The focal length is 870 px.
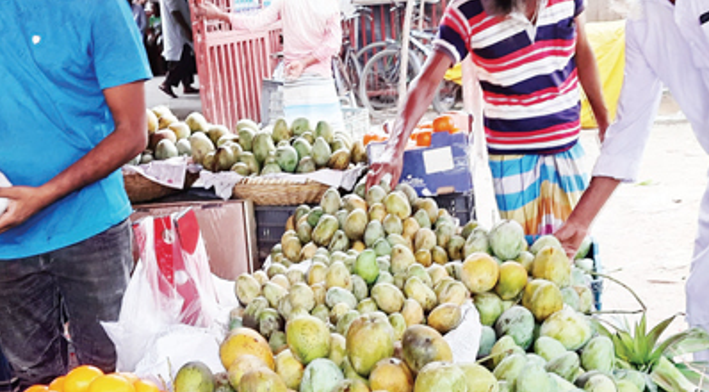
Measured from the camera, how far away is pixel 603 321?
2.54 meters

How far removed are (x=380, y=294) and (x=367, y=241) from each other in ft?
2.11

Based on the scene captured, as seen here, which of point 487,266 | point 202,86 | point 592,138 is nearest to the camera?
point 487,266

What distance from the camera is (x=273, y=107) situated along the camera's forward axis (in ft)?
23.0

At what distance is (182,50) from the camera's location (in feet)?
41.4

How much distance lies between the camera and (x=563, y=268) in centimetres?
226

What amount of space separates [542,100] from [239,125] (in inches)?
75.0

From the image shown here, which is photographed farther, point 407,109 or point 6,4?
point 407,109

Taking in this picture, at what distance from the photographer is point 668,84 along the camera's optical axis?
306 cm

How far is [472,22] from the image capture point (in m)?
3.78

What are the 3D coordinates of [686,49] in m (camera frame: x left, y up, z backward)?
(-1.12, 0.50, -2.97)

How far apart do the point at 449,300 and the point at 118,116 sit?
1093 millimetres

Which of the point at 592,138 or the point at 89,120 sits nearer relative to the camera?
the point at 89,120

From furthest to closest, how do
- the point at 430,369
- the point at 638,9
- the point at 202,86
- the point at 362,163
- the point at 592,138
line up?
1. the point at 592,138
2. the point at 202,86
3. the point at 362,163
4. the point at 638,9
5. the point at 430,369

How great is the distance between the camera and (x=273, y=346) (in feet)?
6.58

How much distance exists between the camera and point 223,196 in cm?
429

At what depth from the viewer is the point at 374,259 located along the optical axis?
2.33 metres

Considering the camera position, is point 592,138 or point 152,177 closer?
point 152,177

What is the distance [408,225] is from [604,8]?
8.84 metres

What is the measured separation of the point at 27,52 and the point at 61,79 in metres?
0.12

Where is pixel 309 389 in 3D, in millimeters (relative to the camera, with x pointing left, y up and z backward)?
(88, -376, -1681)

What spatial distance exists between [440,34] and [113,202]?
1.83 metres

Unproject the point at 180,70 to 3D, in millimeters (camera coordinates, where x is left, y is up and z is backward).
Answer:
(2556, 1845, -12792)
